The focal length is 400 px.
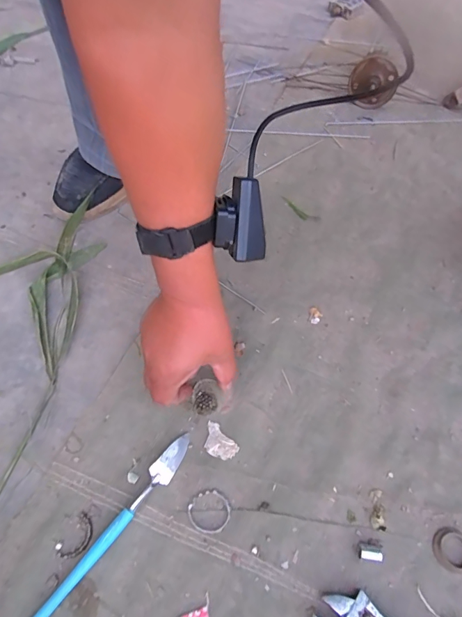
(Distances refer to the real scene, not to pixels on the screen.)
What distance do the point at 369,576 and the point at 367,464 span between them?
9.8cm

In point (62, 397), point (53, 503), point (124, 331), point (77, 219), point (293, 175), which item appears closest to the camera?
point (53, 503)

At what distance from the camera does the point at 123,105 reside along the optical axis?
254 mm

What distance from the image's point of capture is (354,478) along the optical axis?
0.410 meters

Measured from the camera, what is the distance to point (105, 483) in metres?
0.400

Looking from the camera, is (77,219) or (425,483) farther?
(77,219)

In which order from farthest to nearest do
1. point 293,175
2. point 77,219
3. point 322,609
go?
point 293,175, point 77,219, point 322,609

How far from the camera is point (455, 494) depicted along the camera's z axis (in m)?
0.402

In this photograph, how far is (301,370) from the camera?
475 millimetres

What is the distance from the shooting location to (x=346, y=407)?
0.452 m

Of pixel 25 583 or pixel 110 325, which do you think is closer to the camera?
pixel 25 583

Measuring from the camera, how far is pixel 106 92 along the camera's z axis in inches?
9.92

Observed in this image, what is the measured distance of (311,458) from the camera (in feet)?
1.371

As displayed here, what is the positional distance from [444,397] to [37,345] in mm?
475

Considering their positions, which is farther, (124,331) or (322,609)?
(124,331)

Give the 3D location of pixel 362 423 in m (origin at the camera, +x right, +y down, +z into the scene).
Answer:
(0.143, 0.125, 0.440)

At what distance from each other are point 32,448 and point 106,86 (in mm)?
349

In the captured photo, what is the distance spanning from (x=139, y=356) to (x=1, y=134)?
0.507 m

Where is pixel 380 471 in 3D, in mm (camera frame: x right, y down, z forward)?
(153, 166, 413)

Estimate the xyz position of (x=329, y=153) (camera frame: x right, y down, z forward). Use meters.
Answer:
(0.168, -0.264, 0.690)

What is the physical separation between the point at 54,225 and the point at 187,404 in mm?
332

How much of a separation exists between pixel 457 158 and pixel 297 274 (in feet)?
1.287

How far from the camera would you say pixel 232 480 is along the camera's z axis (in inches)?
15.94
